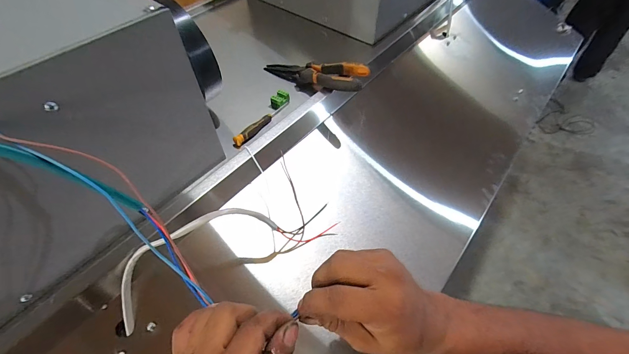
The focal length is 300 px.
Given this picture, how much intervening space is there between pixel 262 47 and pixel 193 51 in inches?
22.26

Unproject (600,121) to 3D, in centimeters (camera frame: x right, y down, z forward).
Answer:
(202.8, -39.6, 210.3)

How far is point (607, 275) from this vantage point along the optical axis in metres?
1.382

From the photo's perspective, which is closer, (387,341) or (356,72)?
(387,341)

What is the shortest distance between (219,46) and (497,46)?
1042mm

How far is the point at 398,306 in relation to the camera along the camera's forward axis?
0.223m

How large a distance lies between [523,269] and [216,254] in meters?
1.516

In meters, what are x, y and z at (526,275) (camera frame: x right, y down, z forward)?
(1.005, 0.465, 1.403)

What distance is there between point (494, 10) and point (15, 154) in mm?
1423

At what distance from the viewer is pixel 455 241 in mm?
518

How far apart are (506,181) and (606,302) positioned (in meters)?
0.684

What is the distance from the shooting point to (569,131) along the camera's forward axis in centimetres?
200.3

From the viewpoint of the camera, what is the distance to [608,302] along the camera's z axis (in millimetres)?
1340

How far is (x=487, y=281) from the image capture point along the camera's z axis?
4.646 ft

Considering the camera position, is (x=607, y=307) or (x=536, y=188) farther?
(x=536, y=188)

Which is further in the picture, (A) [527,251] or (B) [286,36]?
(A) [527,251]

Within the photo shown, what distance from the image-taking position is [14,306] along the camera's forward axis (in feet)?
1.009

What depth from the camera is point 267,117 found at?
50.0 centimetres

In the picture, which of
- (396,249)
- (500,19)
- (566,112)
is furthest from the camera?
(566,112)

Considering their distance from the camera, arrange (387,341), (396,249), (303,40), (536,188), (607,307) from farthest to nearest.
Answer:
(536,188) → (607,307) → (303,40) → (396,249) → (387,341)

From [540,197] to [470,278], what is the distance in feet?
2.307

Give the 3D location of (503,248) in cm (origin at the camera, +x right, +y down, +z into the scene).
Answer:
(92.4, 35.1, 145.3)

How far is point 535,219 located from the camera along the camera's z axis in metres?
1.583
